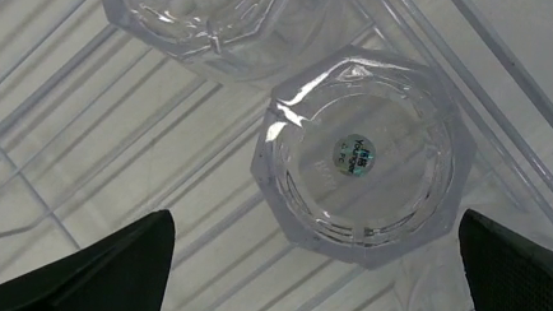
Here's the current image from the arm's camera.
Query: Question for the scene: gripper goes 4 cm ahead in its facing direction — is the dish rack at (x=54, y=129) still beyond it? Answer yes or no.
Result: Yes
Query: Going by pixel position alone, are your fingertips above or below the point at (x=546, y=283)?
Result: Above
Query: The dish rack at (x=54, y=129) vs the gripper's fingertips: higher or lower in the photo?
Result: Higher
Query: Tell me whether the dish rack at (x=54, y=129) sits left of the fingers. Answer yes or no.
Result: Yes
